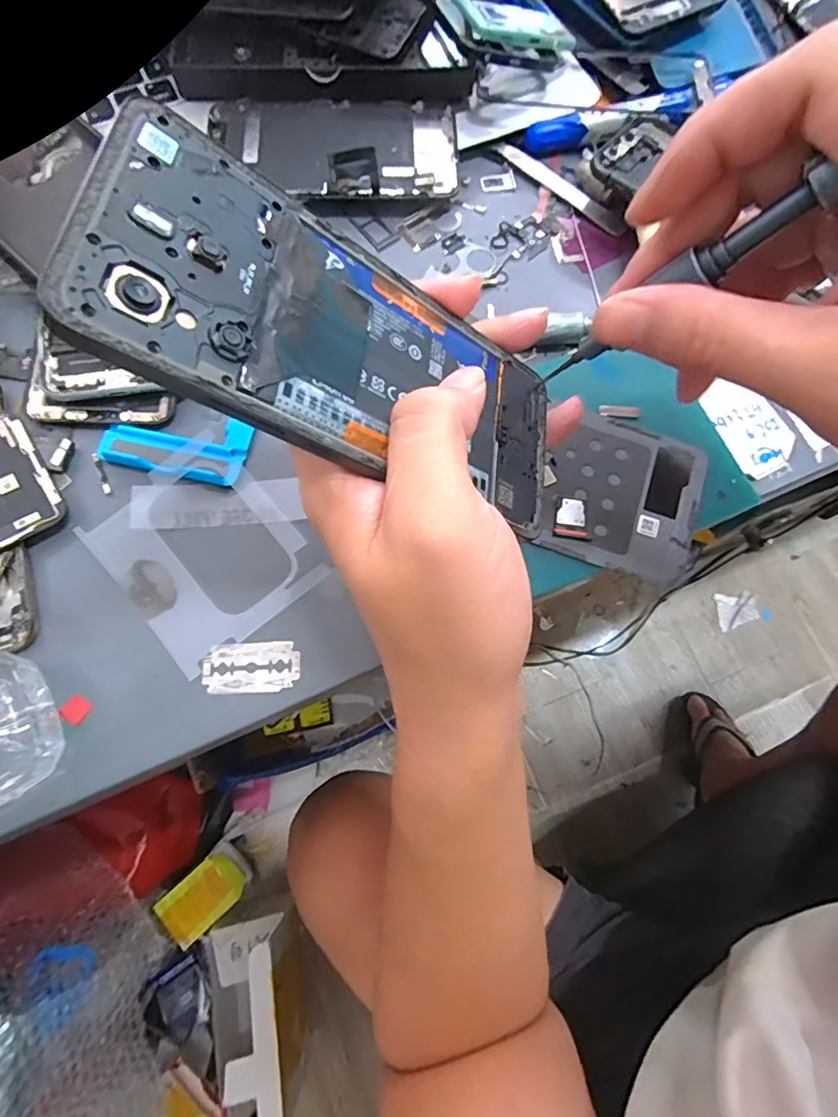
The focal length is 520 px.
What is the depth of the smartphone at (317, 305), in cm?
16.6
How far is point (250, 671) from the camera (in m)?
0.232
